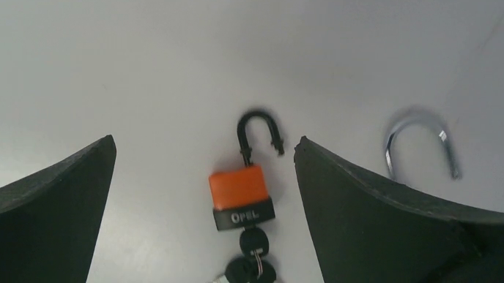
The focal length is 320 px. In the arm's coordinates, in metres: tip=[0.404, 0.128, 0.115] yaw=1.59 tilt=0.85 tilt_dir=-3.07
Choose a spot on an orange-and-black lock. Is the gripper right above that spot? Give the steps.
Orange-and-black lock: pixel (240, 197)
Spot straight below the gripper: (212, 122)
Offset right in the picture ≈ 0.022 m
Offset up in the picture ≈ -0.053 m
Picture right, in the arm's axes = (cos(yaw), sin(yaw)) = (cos(1.59), sin(1.59)) = (-0.019, 1.000)
Picture up, in the arm's axes = (-sin(yaw), cos(yaw)) = (-1.000, -0.019)
Move = offset right × picture right + offset up × picture up = 0.022 × (-0.019, 1.000) + (-0.053) × (-1.000, -0.019) = (0.053, 0.023) m
Goal = tip + move = (0.404, 0.128) + (0.053, 0.023) = (0.457, 0.151) m
Length of the move = √(0.053² + 0.023²) = 0.058 m
Lined up (within 0.02 m)? 0.058 ≥ 0.02, so no
